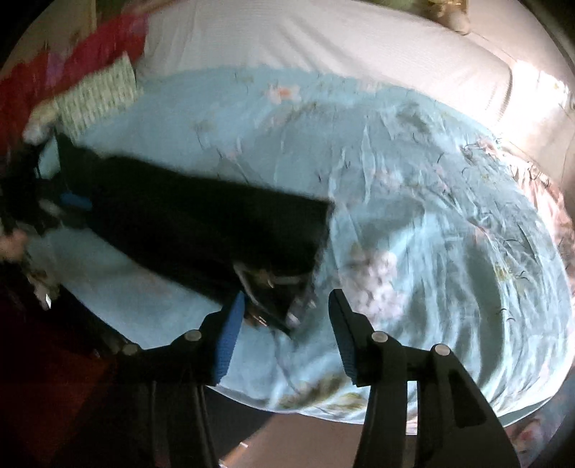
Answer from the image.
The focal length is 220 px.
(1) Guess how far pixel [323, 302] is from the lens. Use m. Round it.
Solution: Approx. 0.16 meters.
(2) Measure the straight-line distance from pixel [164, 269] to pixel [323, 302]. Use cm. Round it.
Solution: Approx. 14 centimeters.
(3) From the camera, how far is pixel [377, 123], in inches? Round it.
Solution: Approx. 15 inches.
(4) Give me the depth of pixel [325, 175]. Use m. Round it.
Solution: Approx. 0.26 meters.
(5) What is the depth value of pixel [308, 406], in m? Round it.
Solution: Approx. 0.12 meters.
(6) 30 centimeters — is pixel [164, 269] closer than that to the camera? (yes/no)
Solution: Yes.
